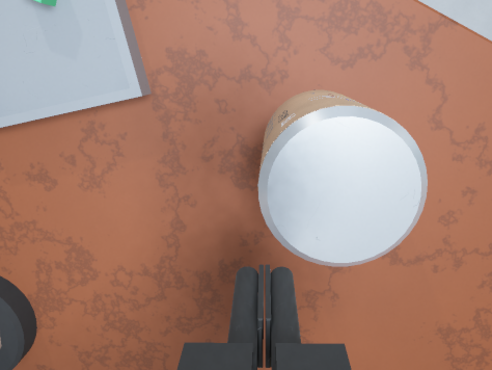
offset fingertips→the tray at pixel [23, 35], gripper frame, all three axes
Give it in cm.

15.9 left, 9.8 up and 13.6 forward

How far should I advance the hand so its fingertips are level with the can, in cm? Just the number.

2.3

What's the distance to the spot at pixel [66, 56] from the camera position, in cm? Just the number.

26.6

